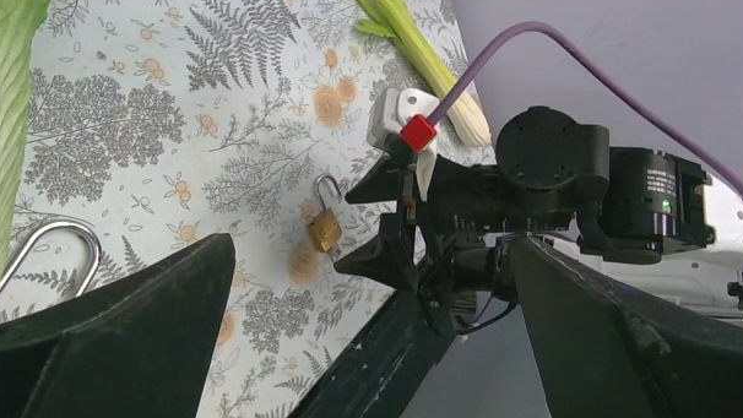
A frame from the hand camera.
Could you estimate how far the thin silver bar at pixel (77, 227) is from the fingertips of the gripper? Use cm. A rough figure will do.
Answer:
The thin silver bar at pixel (77, 227) is 25 centimeters away.
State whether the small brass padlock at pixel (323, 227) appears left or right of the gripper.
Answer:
Hmm, left.
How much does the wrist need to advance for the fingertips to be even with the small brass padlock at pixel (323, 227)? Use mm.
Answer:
About 198 millimeters along the axis.
